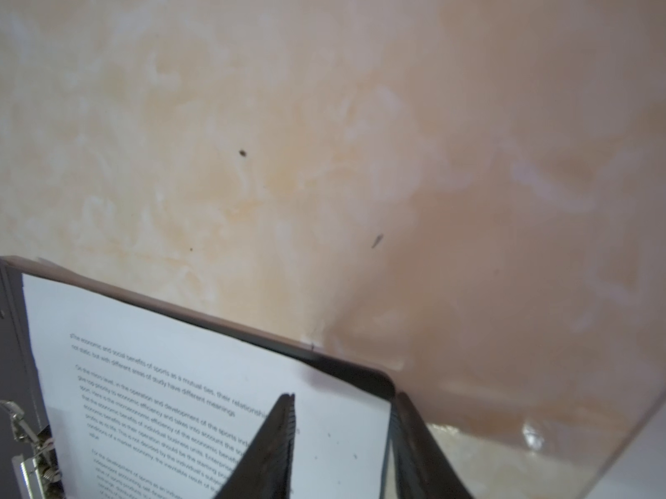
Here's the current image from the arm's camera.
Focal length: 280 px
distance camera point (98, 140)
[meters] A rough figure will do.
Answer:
0.12 meters
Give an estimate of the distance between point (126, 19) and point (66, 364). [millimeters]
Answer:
184 millimeters
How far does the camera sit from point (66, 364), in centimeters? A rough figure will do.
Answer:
18 centimeters
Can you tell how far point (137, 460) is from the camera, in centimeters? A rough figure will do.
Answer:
17 centimeters
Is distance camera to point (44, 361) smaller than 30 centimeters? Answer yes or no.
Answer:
yes
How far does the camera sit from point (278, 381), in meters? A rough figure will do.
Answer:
0.11 meters
